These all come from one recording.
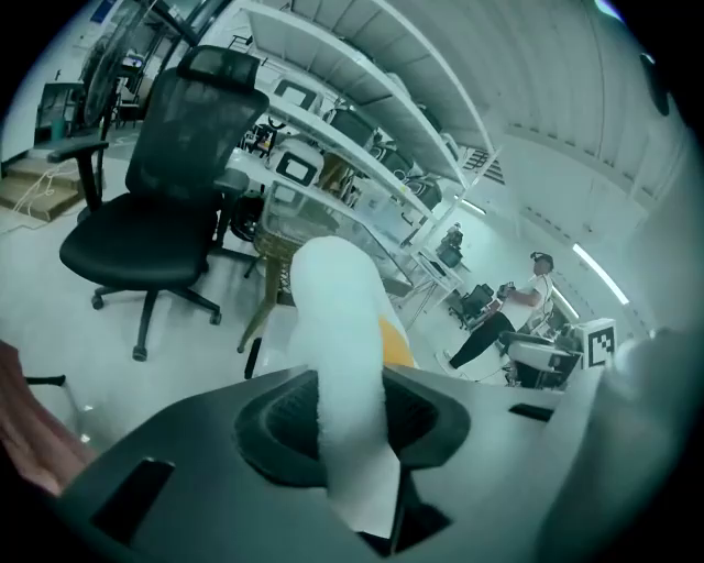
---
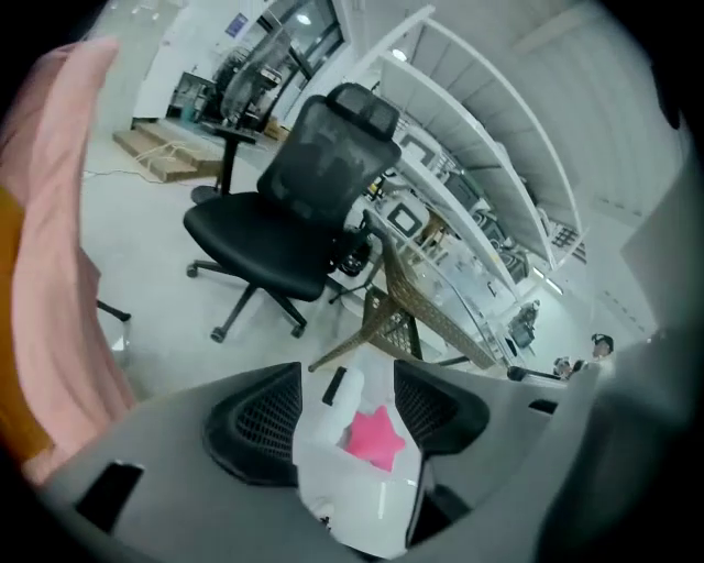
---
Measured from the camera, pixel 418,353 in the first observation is 1.526 m away.
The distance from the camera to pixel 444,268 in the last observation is 1.541 m.
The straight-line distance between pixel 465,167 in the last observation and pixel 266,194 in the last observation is 1.494 m.
